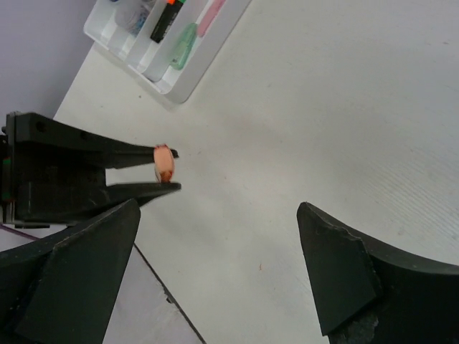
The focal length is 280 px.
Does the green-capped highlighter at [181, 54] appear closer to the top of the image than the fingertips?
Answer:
yes
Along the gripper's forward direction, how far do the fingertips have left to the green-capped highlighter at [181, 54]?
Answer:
roughly 0.398 m
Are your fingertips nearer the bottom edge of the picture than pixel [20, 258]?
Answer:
no
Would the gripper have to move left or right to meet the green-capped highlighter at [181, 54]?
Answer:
left
